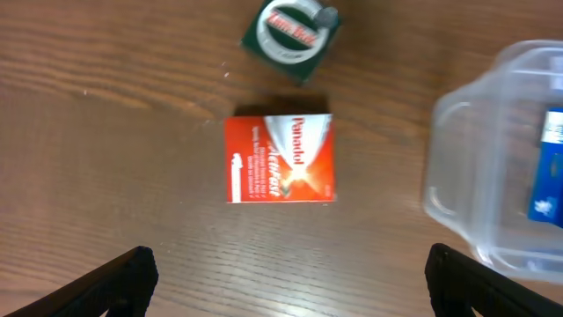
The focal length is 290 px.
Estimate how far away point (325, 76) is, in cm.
25.6
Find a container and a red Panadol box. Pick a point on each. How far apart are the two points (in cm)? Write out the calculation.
Container: at (489, 115), depth ≈ 25.0 cm
Red Panadol box: at (280, 163), depth ≈ 22.9 cm
Offset across the image ≈ 18.9 cm
Depth offset = 25.0 - 22.9 = 2.1 cm
Distance = √(offset across the image² + depth offset²) = √(18.9² + 2.1²) = 19.0 cm
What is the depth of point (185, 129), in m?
0.262
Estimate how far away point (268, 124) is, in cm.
22.8
